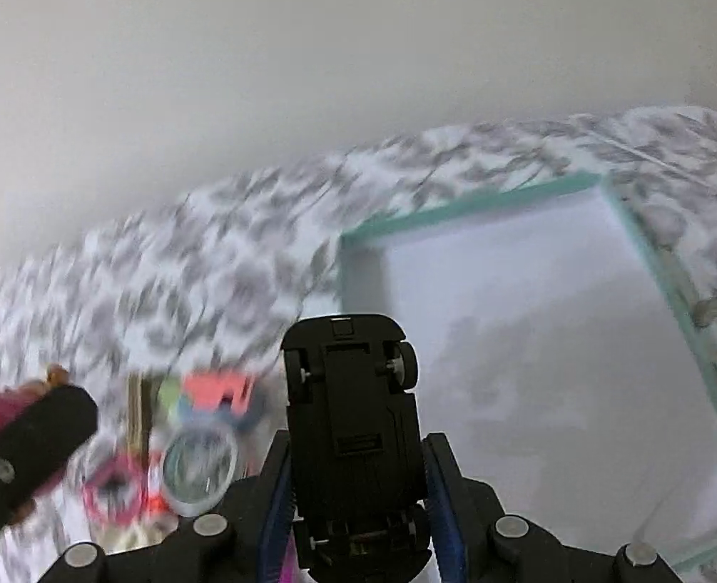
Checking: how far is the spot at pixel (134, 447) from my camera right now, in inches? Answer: 12.1
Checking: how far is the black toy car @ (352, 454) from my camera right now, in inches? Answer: 4.1
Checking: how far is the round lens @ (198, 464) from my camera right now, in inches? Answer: 10.8
